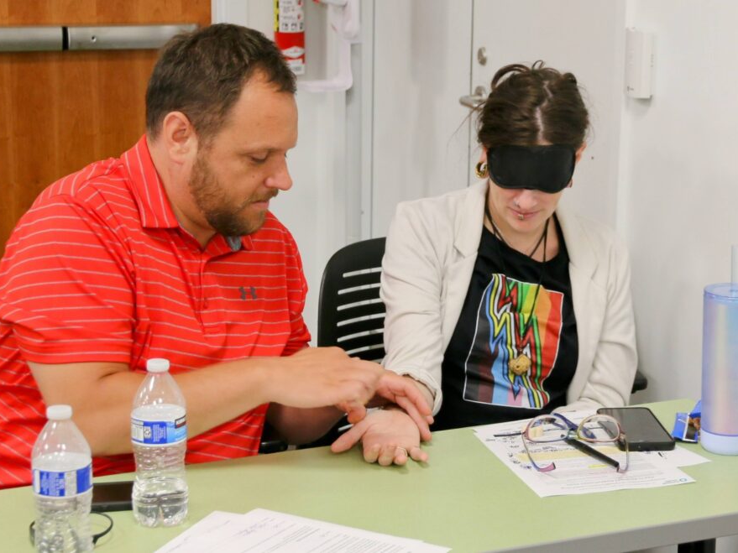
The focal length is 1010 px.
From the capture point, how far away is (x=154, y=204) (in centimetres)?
176

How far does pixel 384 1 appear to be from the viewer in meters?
3.78

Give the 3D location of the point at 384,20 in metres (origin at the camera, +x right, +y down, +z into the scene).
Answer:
(0.06, -0.96, 3.80)

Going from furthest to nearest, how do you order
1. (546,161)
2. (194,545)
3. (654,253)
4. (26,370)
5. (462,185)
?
(462,185) → (654,253) → (546,161) → (26,370) → (194,545)

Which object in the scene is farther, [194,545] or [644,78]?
[644,78]

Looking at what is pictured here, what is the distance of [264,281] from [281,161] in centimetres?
27

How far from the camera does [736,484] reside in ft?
5.48

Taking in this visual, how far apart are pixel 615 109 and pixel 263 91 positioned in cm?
108

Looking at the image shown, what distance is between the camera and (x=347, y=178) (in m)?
4.00

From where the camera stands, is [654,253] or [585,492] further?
[654,253]

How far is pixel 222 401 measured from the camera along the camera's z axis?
1.63m

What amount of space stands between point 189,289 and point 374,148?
2.20 meters

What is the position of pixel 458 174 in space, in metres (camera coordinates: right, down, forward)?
(0.31, -0.35, 3.48)

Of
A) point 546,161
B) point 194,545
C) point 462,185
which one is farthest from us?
point 462,185

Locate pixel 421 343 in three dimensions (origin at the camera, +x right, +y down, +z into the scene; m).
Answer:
(0.11, 0.14, 2.10)

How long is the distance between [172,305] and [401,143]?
2.21 metres

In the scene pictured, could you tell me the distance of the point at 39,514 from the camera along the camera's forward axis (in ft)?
4.60

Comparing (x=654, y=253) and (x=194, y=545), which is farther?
(x=654, y=253)

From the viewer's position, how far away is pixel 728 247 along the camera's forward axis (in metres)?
2.16

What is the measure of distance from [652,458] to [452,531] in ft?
1.57

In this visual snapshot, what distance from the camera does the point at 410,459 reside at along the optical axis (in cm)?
173

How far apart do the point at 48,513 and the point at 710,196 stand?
1.52m

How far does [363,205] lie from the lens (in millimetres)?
3951
